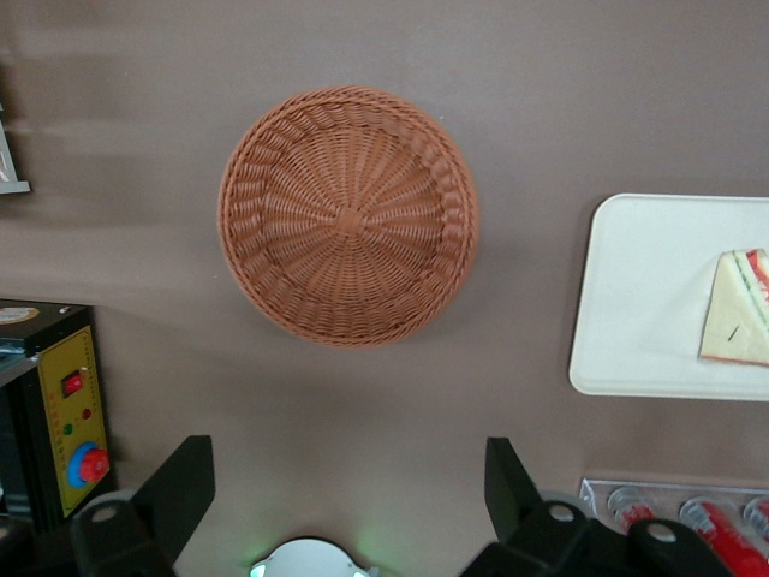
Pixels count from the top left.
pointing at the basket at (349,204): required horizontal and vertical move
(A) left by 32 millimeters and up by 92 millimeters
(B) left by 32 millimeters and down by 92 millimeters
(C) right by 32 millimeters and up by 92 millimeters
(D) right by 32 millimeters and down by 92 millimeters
(A)
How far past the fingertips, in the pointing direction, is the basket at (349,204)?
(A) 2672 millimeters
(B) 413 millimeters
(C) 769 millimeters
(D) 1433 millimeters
(B)
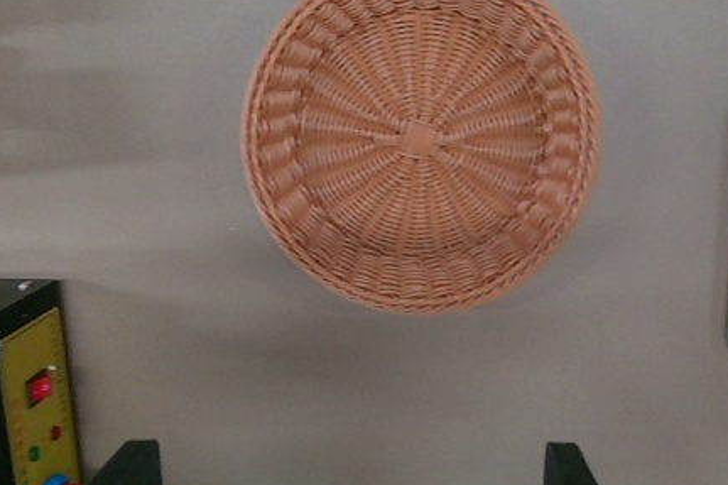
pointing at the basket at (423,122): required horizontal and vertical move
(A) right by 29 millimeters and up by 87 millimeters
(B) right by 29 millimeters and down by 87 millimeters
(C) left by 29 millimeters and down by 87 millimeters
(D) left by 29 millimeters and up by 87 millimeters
(A)
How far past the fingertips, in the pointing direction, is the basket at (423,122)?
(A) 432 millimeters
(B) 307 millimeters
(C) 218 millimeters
(A)
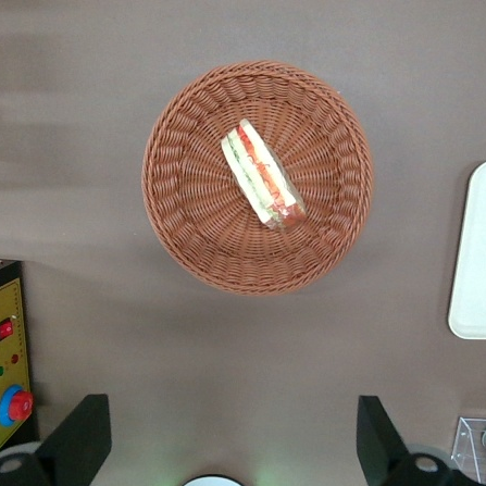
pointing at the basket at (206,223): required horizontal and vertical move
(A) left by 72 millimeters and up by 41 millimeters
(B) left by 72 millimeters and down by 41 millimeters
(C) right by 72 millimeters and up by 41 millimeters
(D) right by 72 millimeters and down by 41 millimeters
(A)
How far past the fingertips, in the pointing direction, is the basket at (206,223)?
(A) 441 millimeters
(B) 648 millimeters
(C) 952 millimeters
(A)
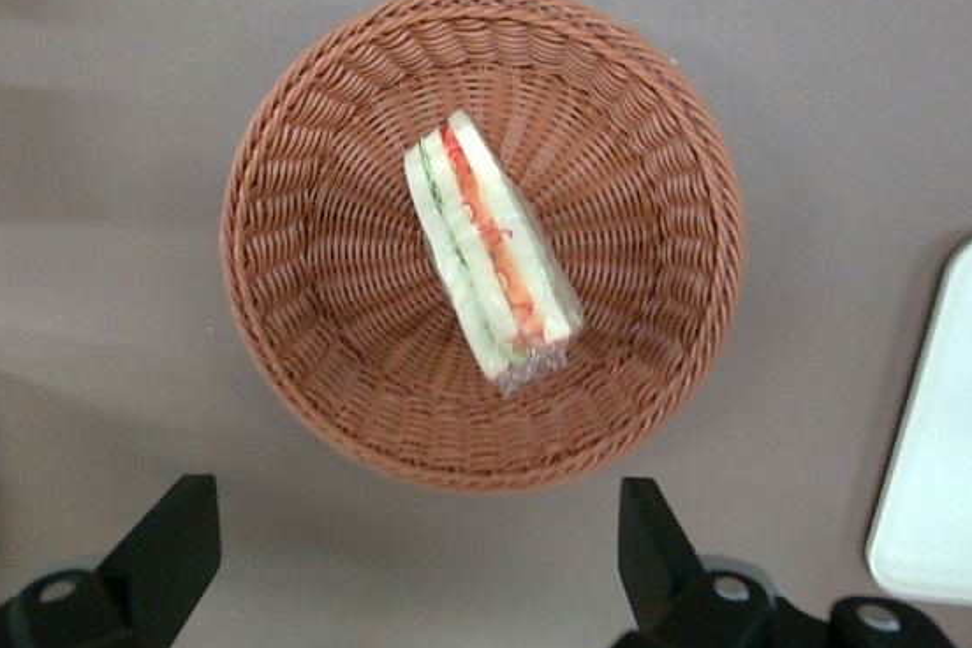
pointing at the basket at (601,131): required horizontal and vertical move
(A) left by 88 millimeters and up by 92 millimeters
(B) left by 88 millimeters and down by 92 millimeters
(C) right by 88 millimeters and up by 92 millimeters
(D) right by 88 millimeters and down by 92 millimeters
(C)
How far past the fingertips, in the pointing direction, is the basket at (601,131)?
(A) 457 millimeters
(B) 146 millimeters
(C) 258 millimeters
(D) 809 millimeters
(C)
